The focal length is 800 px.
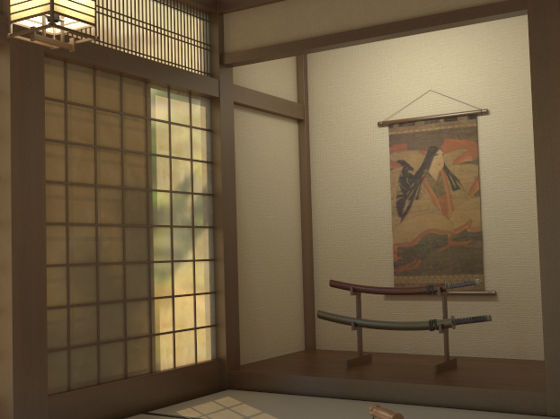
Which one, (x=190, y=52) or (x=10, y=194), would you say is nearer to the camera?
(x=10, y=194)

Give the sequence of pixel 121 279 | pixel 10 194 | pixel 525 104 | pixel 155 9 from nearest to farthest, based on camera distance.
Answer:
pixel 10 194, pixel 121 279, pixel 155 9, pixel 525 104

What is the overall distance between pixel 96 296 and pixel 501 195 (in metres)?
3.33

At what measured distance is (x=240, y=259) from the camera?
639 cm

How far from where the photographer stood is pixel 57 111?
4.78 m

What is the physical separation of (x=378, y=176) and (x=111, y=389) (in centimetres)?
312

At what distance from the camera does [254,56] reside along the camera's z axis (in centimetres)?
601

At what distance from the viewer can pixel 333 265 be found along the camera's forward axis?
719 cm

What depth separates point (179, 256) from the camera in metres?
5.73

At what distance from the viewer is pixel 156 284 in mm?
5499

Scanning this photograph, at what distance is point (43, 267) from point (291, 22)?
2646mm

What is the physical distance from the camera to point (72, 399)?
4.69 metres

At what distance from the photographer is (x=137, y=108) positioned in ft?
17.8

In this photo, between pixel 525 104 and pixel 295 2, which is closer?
pixel 295 2

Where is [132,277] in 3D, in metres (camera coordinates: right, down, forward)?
(-0.98, 0.46, 5.28)

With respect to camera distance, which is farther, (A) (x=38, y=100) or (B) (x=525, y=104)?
(B) (x=525, y=104)

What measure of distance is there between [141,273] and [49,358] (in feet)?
3.14

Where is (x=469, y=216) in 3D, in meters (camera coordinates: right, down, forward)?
(1.54, 0.06, 6.56)

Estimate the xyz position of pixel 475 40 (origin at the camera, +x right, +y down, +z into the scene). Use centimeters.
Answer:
(160, -138, 659)

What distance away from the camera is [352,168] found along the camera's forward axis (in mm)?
7117

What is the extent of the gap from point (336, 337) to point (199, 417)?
2.42 m

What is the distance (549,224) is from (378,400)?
1622 mm

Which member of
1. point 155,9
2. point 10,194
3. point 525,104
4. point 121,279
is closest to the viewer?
point 10,194
